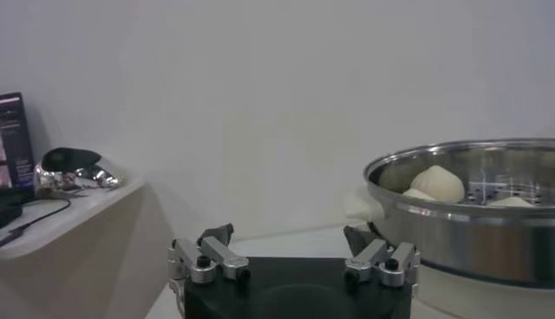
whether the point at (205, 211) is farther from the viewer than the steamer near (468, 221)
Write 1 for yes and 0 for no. 1
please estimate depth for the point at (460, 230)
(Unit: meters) 0.251 m.
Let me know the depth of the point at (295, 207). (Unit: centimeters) 71.5 cm.
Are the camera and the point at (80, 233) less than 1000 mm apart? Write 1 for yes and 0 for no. 1
